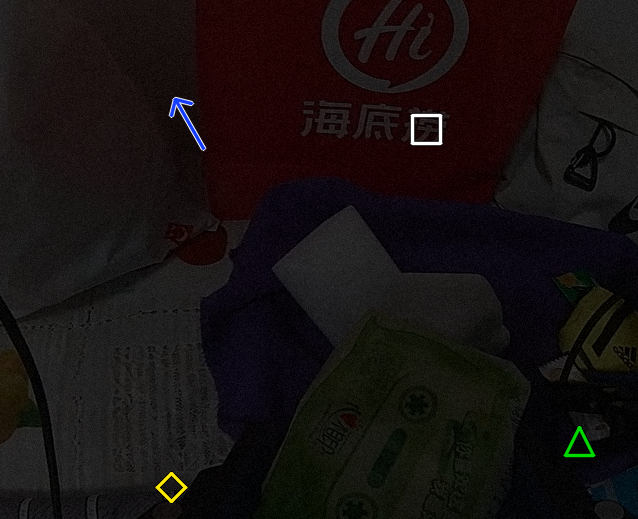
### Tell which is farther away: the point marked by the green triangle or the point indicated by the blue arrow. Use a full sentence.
Of the point marked by the green triangle and the point indicated by the blue arrow, the one sitting further away is the point indicated by the blue arrow.

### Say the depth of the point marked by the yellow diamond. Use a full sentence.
In this image, the depth of the point marked by the yellow diamond is roughly 7 in.

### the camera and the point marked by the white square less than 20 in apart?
yes

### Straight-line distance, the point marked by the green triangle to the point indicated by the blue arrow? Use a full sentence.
The real-world distance between the point marked by the green triangle and the point indicated by the blue arrow is approximately 17 in.

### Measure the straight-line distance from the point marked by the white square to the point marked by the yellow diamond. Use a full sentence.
The straight-line distance between the point marked by the white square and the point marked by the yellow diamond is 11 in.

